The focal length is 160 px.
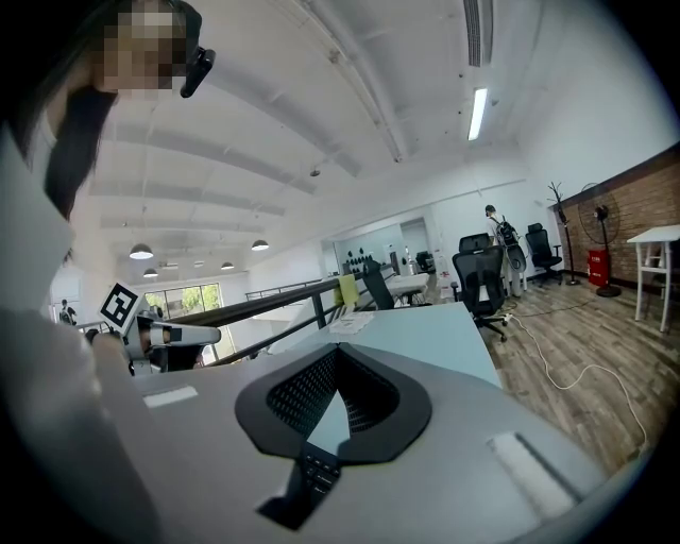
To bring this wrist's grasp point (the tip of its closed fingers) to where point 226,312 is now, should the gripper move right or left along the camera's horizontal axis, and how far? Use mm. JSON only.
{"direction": "left", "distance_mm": 484}

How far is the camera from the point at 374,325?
0.816 metres

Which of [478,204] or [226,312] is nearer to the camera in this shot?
[226,312]

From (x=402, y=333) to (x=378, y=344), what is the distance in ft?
0.425

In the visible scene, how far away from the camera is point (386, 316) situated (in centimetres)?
91.8

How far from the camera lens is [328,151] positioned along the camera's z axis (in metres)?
2.928

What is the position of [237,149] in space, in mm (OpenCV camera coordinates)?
(-1949, -2260, 2313)

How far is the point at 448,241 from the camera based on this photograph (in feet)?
10.773

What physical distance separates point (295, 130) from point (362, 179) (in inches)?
92.21

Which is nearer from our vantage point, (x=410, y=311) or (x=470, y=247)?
(x=410, y=311)

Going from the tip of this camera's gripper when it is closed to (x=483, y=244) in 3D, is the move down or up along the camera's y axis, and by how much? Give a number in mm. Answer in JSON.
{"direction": "up", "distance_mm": 277}

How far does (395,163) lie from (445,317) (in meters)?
4.208

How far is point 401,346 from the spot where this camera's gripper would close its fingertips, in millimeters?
537

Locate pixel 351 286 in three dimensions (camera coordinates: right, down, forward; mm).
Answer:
(106, 177, 1559)

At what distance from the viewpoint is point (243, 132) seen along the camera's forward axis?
2006mm

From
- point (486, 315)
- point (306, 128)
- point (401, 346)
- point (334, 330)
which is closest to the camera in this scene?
point (401, 346)

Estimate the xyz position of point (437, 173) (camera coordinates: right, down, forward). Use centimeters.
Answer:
(224.4, -219.4, 306.8)

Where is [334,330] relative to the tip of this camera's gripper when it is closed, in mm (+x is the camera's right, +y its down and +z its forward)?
(-26, 283, 719)

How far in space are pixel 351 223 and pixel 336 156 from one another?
1.797 metres

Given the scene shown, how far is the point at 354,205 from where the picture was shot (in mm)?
4317

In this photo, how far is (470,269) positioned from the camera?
1.349m

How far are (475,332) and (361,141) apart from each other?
3746 mm

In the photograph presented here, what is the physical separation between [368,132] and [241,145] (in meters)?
2.424

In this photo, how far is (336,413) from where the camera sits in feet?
0.945

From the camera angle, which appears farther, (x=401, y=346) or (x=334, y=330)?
(x=334, y=330)

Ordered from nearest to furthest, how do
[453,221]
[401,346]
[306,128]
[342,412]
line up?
1. [342,412]
2. [401,346]
3. [306,128]
4. [453,221]

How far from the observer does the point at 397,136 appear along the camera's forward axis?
266.1 cm
